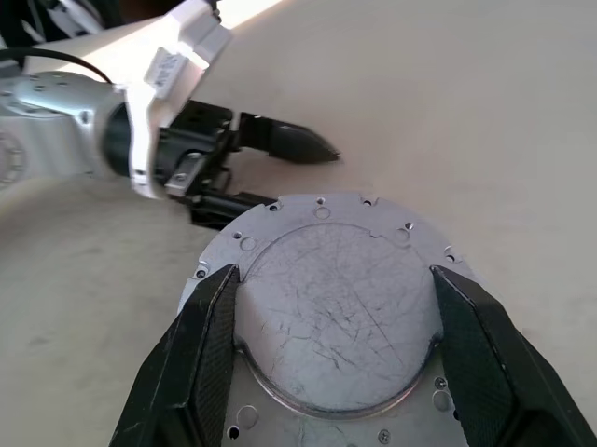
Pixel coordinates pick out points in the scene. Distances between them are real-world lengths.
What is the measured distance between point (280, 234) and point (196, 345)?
0.167ft

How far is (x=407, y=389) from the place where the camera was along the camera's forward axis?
8.7 centimetres

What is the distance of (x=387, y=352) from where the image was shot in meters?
0.092

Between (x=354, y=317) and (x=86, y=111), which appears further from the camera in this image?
(x=86, y=111)

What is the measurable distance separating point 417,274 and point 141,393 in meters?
0.077

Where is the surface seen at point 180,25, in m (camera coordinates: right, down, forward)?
(-0.053, -0.093, 0.171)

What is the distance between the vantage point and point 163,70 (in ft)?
0.594

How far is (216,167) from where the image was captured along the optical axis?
0.728ft

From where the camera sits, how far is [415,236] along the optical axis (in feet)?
0.377

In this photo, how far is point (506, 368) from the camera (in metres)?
0.065

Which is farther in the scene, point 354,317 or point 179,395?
point 354,317

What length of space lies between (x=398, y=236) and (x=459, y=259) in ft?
0.062

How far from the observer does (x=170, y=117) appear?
203 millimetres

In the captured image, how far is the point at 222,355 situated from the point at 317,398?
0.082ft

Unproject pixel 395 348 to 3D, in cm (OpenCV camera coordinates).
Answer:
(2.6, 3.2, 9.2)

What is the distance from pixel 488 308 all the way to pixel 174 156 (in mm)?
178

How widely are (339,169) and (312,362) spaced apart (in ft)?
0.646

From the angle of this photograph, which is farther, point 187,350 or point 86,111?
point 86,111

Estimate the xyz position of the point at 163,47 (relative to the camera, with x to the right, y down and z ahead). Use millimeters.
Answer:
(-64, -86, 178)

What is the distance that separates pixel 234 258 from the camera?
0.111 metres

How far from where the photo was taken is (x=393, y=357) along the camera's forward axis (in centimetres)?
9.1

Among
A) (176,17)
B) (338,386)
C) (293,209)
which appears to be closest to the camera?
(338,386)

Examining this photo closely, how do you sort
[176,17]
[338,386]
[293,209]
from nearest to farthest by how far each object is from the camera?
[338,386]
[293,209]
[176,17]
